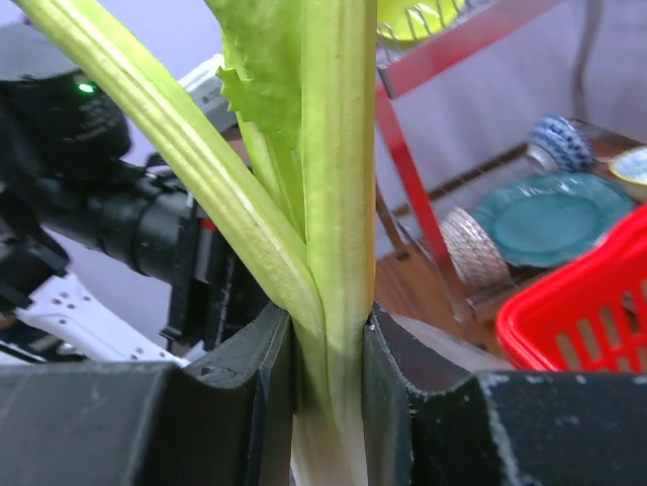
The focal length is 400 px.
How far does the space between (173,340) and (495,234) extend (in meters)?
0.503

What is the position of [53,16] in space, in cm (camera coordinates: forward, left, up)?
(9.3, 6.6, 5.5)

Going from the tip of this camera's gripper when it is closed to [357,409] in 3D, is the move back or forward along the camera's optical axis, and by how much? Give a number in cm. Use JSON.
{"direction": "back", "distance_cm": 3.7}

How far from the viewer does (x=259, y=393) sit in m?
0.066

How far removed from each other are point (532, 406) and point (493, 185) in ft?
2.401

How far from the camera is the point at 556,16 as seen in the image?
0.657m

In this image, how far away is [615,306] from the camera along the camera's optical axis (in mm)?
251

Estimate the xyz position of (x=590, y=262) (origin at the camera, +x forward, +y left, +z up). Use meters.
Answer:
(0.241, -0.159, -0.008)

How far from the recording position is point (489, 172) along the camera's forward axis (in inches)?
27.81

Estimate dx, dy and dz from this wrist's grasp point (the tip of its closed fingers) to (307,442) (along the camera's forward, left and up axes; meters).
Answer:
(-0.034, 0.006, -0.039)

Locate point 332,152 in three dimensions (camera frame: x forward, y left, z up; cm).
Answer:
(9.1, 0.0, 2.2)

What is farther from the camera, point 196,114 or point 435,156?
point 435,156

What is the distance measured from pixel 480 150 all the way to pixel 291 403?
28.68 inches

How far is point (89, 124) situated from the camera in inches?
7.26

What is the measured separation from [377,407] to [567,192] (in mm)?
610

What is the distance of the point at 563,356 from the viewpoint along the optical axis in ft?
0.857

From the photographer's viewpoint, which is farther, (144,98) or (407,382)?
(144,98)

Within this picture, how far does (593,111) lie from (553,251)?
350mm

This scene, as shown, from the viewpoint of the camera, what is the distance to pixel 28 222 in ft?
0.805

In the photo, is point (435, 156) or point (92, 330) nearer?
point (92, 330)

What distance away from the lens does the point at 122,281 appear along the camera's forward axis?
2.403 feet

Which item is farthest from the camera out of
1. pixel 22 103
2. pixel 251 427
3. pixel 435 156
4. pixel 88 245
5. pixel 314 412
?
pixel 435 156

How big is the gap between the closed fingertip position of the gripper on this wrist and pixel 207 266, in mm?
73

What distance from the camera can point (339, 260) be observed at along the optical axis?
0.100 m

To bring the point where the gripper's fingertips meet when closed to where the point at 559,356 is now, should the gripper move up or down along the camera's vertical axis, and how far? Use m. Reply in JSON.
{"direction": "down", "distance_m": 0.051}

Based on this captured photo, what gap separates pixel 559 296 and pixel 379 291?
464 millimetres

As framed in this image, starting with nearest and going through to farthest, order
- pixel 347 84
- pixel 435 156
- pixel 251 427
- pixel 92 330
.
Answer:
pixel 251 427 < pixel 347 84 < pixel 92 330 < pixel 435 156
